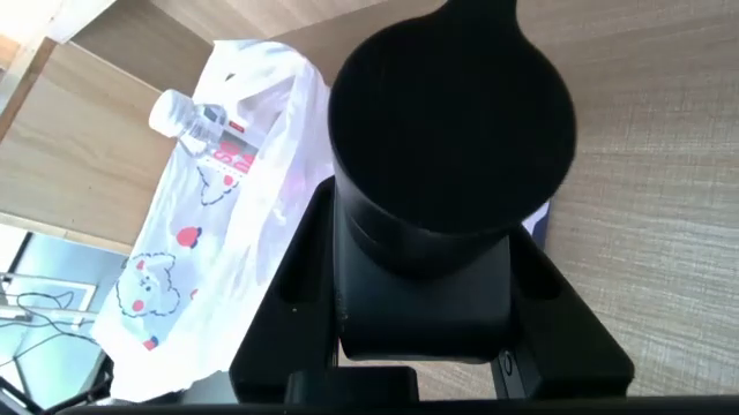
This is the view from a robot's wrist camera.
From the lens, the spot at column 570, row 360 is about 0.070 m away.
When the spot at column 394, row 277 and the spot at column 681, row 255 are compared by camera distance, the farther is the spot at column 681, row 255.
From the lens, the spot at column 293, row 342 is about 0.071 m away.
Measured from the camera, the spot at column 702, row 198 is 0.227 m away.
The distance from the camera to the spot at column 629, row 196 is 0.251 m.
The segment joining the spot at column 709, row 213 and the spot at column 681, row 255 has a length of 0.030 m.
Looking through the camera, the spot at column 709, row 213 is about 0.222 m away.
